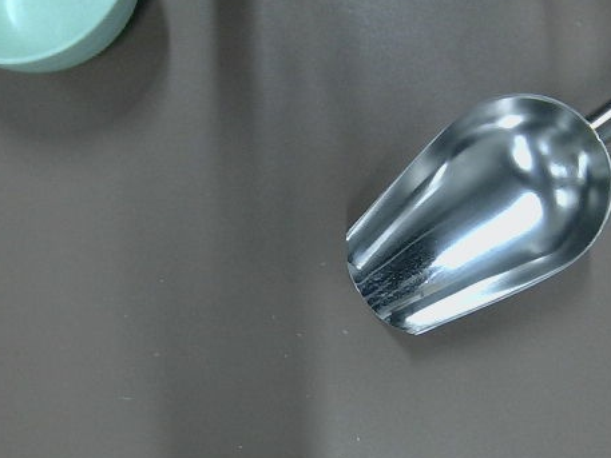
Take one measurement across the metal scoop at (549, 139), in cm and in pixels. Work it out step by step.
True span ≈ 7.7 cm
Opposite edges: (518, 95), (606, 219)
Apparent span = sqrt((606 - 518)^2 + (219 - 95)^2) = 152 px
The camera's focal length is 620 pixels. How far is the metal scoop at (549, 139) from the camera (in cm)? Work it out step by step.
Depth = focal length * true span / apparent span = 620 * 7.7 / 152 = 31.4 cm
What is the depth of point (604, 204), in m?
0.31
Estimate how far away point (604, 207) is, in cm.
31.0
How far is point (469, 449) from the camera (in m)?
0.35
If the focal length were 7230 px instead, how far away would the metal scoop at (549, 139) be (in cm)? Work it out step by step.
Depth = focal length * true span / apparent span = 7230 * 7.7 / 152 = 366.3 cm
